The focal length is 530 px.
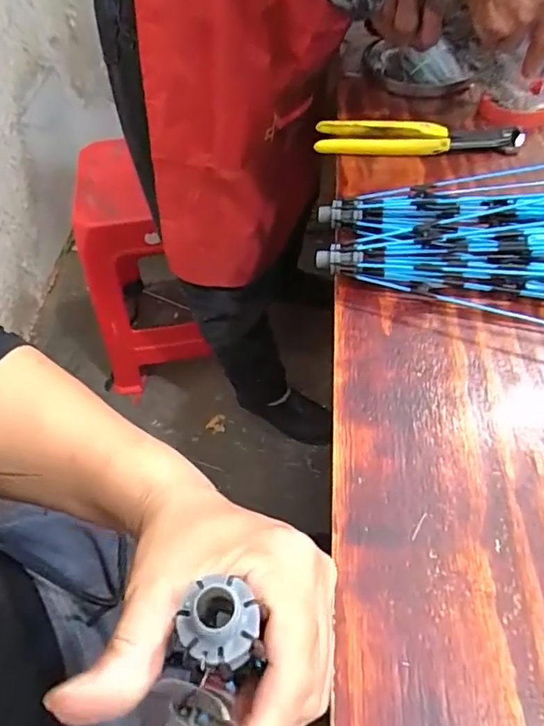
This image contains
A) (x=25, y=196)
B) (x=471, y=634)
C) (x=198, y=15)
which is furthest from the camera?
(x=25, y=196)

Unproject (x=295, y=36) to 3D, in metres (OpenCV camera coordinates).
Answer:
(0.028, -0.390, 0.631)

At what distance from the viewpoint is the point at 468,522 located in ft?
1.070

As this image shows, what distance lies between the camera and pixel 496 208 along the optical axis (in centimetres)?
42.3

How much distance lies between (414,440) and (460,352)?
0.285 feet

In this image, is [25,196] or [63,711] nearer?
[63,711]

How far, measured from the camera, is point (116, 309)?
1.105 meters

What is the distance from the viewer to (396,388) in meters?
0.384

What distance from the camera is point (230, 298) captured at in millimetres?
893

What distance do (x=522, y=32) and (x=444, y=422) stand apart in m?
0.383

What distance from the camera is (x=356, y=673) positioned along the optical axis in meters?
0.281

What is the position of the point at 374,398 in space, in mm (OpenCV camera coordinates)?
(73, 26, 380)

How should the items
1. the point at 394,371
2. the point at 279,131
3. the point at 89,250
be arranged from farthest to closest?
the point at 89,250 → the point at 279,131 → the point at 394,371

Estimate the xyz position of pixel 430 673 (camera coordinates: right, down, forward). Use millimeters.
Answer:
(82, 161, 279)

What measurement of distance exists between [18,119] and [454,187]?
1.293 metres

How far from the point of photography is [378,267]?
0.428m

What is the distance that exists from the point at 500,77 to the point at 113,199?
27.08 inches

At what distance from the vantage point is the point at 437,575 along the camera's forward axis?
0.308 m

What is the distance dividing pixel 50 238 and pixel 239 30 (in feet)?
3.828

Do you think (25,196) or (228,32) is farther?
(25,196)

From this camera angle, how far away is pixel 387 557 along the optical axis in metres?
0.315

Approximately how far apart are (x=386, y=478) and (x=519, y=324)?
0.171 meters

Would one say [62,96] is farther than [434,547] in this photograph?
Yes
